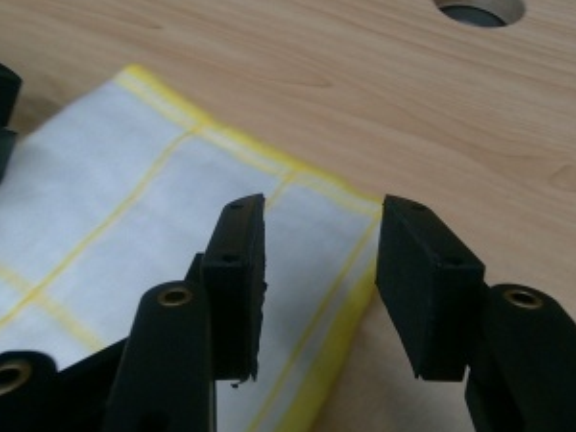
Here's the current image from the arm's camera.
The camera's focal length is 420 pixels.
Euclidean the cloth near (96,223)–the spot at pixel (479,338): 13.2 cm
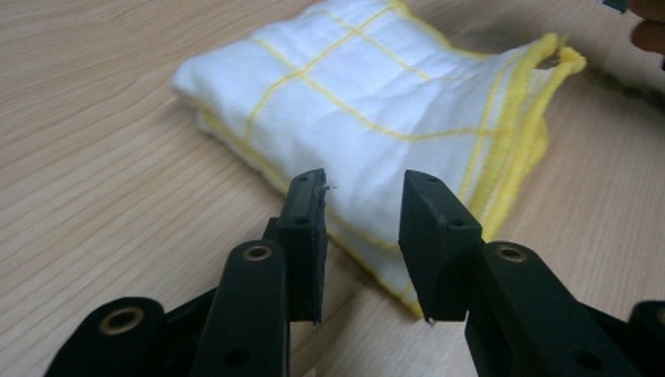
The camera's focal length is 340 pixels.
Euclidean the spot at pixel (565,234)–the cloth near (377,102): 10.2 cm
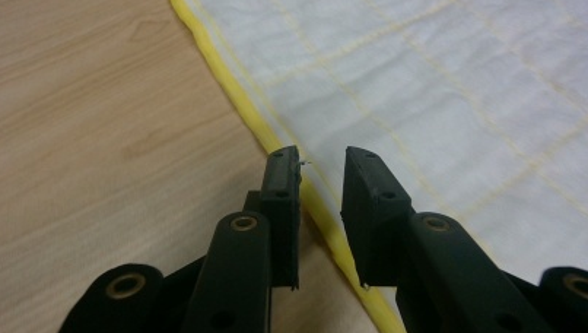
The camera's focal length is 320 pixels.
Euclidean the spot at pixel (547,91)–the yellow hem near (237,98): 15.3 cm
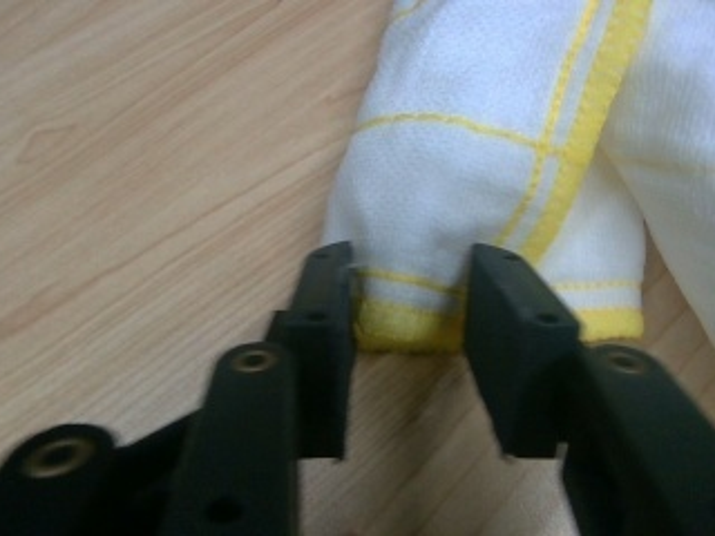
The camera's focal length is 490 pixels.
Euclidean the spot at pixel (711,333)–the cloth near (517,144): 5.4 cm
